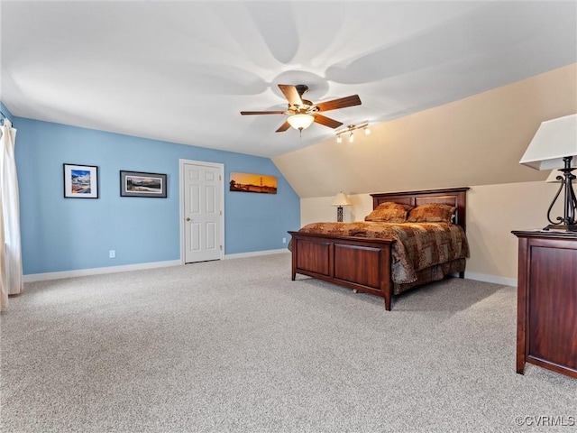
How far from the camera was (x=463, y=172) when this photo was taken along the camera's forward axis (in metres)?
4.05

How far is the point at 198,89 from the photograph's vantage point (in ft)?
9.61

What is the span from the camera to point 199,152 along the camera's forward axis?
18.1 feet

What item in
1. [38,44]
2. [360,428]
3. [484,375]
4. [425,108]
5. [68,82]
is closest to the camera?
[360,428]

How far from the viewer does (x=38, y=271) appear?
4.02m

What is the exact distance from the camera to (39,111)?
11.9 feet

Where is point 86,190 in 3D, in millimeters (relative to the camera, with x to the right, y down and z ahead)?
(-3248, -412, 4359)

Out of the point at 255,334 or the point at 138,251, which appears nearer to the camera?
the point at 255,334

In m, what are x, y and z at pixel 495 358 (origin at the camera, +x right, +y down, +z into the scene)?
(1.43, 0.98, 1.87)

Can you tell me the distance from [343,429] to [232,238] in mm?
4956

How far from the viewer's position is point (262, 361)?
1860mm

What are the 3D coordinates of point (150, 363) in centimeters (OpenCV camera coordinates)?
(-93, 99, 183)

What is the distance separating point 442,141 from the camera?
3.81m

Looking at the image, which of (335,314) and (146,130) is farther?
(146,130)

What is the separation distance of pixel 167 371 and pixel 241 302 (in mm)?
1353

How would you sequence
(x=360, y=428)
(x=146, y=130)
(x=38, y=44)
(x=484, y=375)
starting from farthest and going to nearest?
1. (x=146, y=130)
2. (x=38, y=44)
3. (x=484, y=375)
4. (x=360, y=428)

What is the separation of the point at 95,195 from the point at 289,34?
13.5 feet

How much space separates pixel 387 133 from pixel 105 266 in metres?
5.04

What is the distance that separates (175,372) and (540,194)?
455 cm

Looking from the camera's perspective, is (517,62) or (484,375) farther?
(517,62)

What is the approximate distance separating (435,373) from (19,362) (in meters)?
2.75

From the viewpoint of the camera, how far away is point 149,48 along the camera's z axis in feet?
7.13

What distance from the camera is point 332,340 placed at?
7.04 feet
